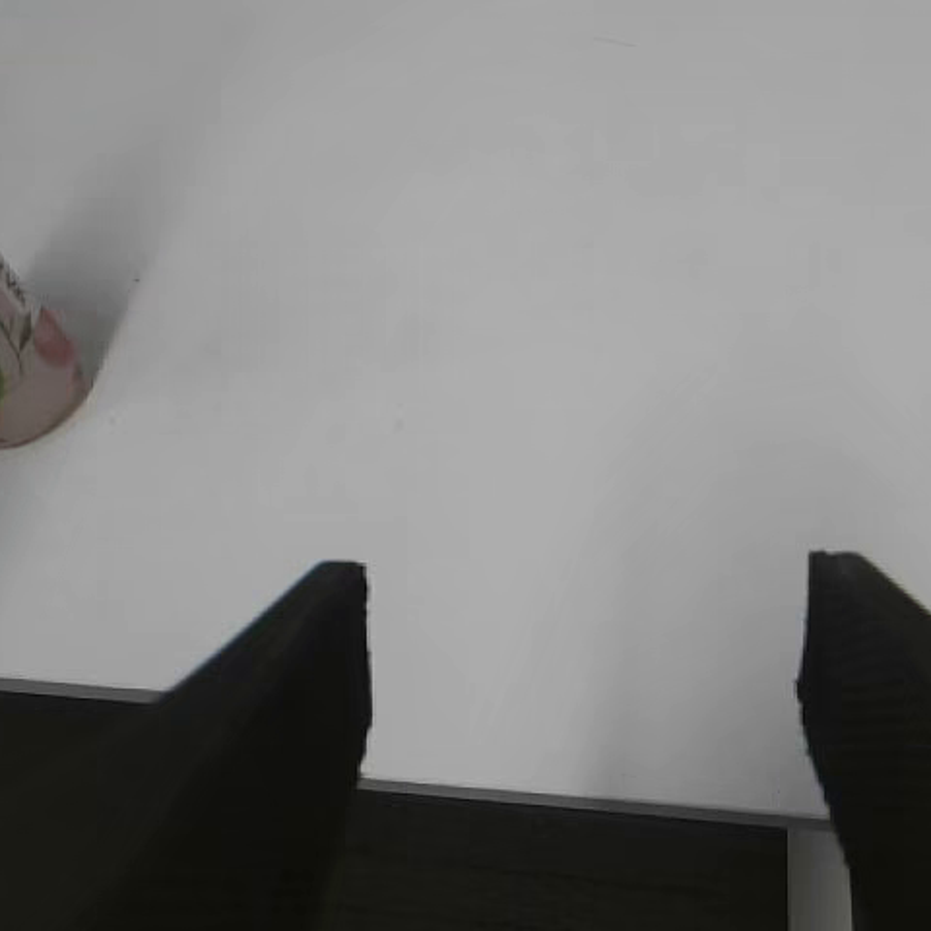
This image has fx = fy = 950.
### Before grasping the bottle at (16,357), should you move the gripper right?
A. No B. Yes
A. No

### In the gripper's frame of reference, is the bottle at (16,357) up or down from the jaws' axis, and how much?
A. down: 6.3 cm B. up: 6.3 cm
A. down: 6.3 cm

